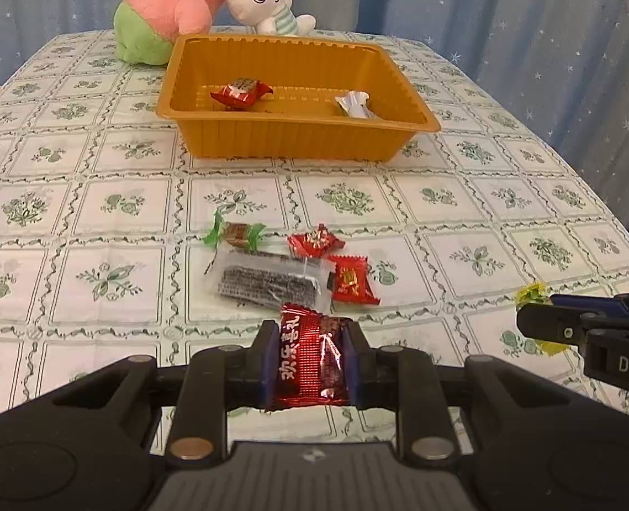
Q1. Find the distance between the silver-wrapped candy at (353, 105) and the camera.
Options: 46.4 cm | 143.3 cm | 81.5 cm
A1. 46.4 cm

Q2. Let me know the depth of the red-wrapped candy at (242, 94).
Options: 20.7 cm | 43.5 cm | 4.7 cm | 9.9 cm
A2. 43.5 cm

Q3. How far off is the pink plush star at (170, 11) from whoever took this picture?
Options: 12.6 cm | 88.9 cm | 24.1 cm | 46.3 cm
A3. 46.3 cm

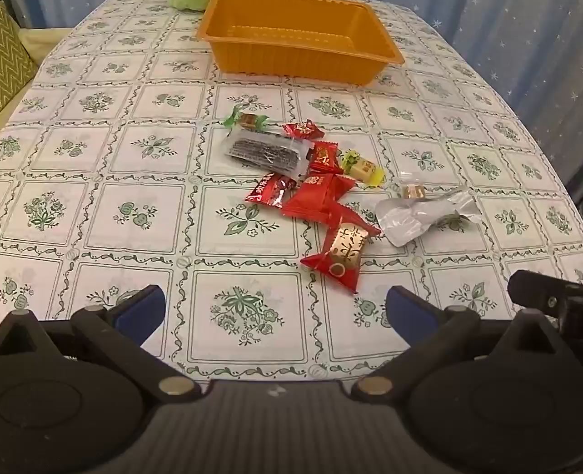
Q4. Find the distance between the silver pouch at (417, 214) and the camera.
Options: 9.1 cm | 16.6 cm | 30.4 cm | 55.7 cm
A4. 30.4 cm

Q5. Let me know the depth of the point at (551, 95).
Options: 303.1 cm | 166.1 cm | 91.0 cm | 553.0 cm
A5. 91.0 cm

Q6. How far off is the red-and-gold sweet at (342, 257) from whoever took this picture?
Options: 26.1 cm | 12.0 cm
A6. 26.1 cm

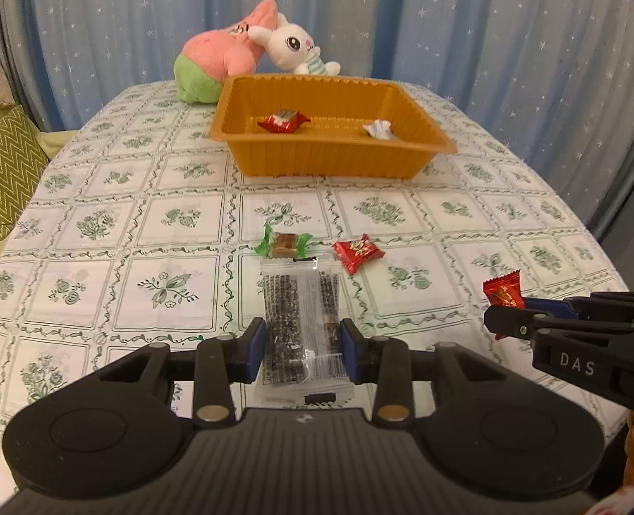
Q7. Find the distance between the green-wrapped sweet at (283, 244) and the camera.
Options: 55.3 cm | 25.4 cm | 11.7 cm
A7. 25.4 cm

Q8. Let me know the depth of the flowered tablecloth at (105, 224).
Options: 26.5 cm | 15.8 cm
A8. 26.5 cm

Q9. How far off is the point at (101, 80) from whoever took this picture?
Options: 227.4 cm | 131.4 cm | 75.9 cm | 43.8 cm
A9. 75.9 cm

